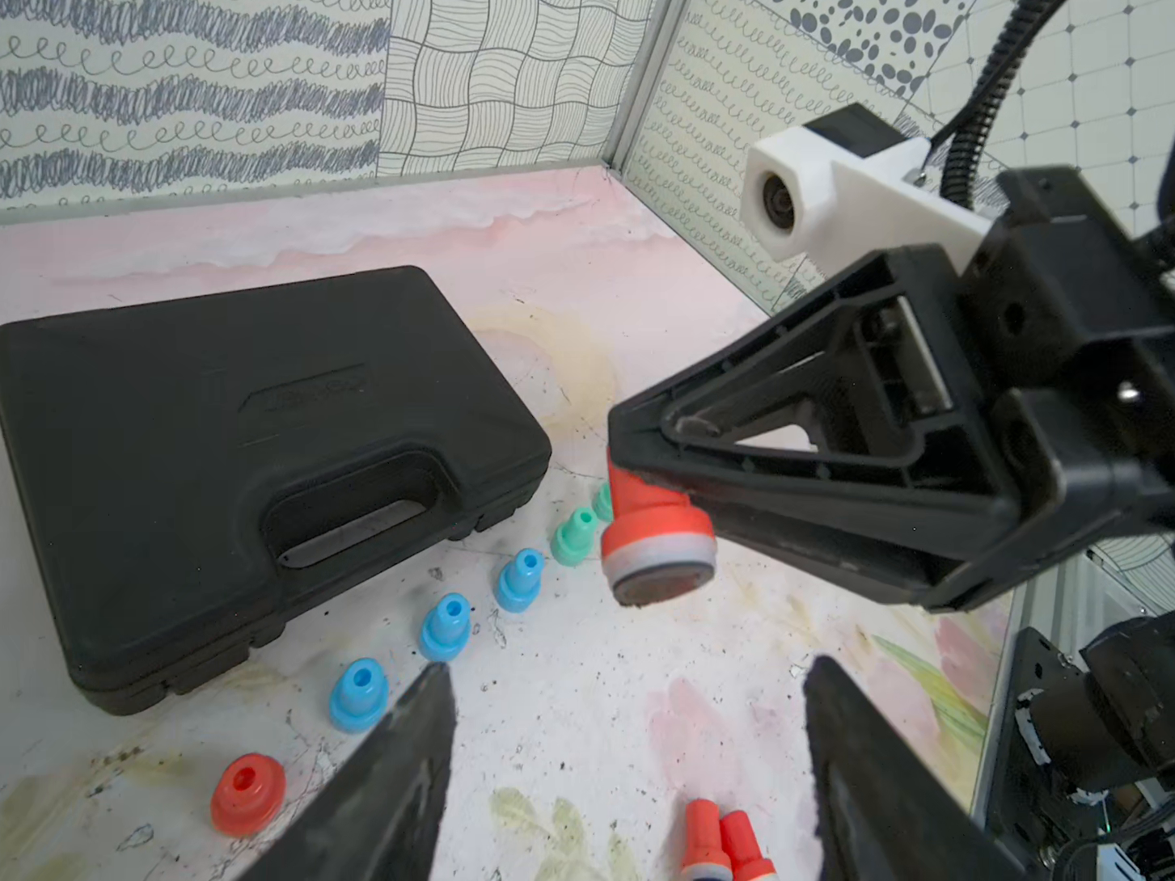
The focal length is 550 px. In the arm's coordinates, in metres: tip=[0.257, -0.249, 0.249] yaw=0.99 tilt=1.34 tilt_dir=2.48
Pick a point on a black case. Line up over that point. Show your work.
Black case: at (217, 427)
Spot straight below the gripper: below the picture
Error right in the picture ≈ -0.161 m
Error up in the picture ≈ 0.153 m
Picture right, in the arm's axes = (cos(yaw), sin(yaw)) = (cos(0.99), sin(0.99)) = (0.549, 0.836)
Picture up, in the arm's axes = (-sin(yaw), cos(yaw)) = (-0.836, 0.549)
Move = error right * picture right + error up * picture up = -0.161 * (0.549, 0.836) + 0.153 * (-0.836, 0.549) = (-0.216, -0.051) m
Target = tip + move = (0.257, -0.249) + (-0.216, -0.051) = (0.041, -0.300) m
Length of the move = sqrt((-0.216)^2 + (-0.051)^2) = 0.222 m
Lined up before moving (within 0.02 m)? 0.222 >= 0.02, so no
